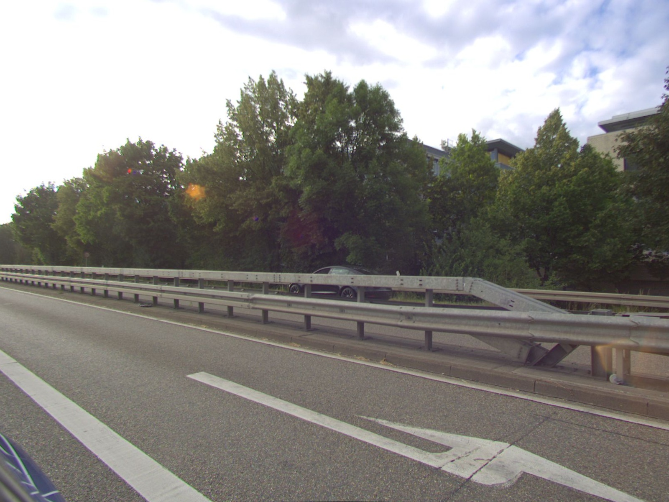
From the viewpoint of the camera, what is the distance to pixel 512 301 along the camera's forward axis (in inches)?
203

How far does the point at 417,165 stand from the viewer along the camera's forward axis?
2392 cm

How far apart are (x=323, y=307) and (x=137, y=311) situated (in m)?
6.63

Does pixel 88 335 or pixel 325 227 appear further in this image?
pixel 325 227

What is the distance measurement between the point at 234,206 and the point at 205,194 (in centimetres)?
309

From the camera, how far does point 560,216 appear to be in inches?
870

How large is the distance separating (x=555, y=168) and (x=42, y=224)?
63339mm

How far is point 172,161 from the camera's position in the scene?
4319cm

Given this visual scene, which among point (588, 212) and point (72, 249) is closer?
point (588, 212)

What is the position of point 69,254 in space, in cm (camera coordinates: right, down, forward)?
(-3540, 43, 5698)

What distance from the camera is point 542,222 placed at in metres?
22.4

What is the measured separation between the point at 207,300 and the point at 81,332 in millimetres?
2493

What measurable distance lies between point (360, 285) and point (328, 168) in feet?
47.4

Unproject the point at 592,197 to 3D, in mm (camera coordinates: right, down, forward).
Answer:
(14351, -2897, 22778)

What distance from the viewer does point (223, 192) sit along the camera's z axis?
88.3ft

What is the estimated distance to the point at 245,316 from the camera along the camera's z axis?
10.3 metres

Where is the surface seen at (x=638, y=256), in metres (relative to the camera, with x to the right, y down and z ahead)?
(18.71, 0.31, 25.08)

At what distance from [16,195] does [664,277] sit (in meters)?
77.1

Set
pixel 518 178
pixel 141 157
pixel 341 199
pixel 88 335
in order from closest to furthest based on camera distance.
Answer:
1. pixel 88 335
2. pixel 341 199
3. pixel 518 178
4. pixel 141 157

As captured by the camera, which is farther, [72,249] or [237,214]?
[72,249]

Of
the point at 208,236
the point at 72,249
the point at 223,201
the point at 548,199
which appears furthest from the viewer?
the point at 72,249

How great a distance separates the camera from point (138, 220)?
1542 inches

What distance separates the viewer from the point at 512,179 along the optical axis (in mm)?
24478
